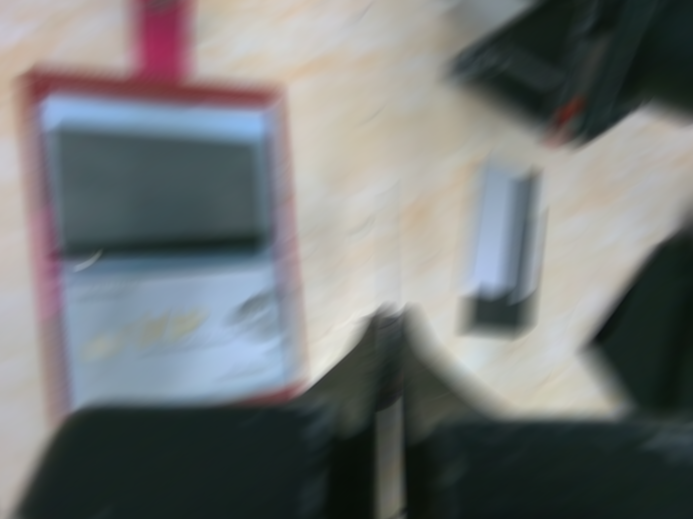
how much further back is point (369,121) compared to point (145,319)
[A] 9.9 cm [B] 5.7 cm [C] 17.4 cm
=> B
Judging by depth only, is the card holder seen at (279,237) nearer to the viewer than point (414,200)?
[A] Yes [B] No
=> A
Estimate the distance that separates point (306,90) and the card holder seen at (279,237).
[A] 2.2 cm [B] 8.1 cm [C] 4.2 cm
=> B
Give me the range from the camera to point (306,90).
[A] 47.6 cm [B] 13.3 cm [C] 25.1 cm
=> C
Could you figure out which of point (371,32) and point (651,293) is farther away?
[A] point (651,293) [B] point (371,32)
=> A
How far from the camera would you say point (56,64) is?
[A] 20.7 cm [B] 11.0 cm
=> A
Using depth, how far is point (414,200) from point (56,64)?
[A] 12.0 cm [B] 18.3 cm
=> B
